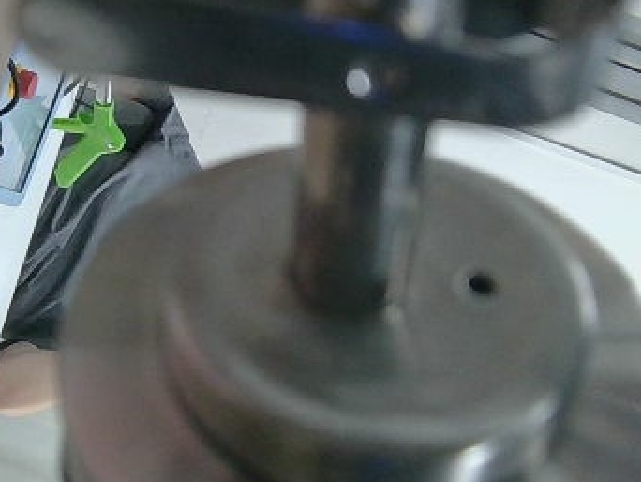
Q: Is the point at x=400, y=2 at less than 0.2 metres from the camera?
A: Yes.
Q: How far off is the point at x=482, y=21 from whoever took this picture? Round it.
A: Roughly 0.13 metres.
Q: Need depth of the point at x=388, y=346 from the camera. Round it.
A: It's 0.13 metres away.
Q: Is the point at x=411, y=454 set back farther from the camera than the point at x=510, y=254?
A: No.
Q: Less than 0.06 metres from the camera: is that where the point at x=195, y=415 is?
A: No.
